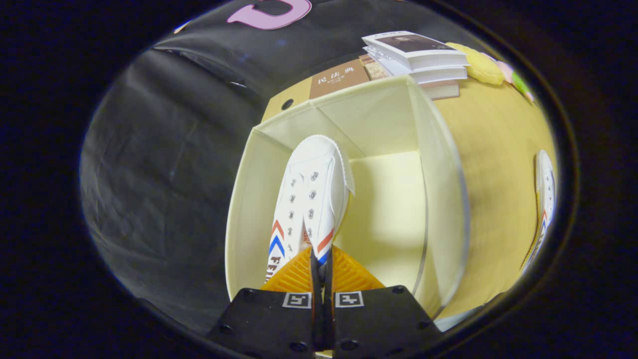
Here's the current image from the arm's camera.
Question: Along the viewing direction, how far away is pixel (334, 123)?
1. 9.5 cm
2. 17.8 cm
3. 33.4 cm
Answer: 2

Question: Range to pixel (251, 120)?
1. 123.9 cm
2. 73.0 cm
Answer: 2

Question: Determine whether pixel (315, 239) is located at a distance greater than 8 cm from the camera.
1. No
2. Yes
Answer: 2

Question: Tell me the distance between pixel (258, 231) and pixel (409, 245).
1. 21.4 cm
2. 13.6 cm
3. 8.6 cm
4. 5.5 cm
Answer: 1

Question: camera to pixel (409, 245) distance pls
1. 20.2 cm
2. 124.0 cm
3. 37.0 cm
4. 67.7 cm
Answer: 1

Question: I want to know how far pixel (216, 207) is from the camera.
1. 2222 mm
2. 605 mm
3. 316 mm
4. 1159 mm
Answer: 2

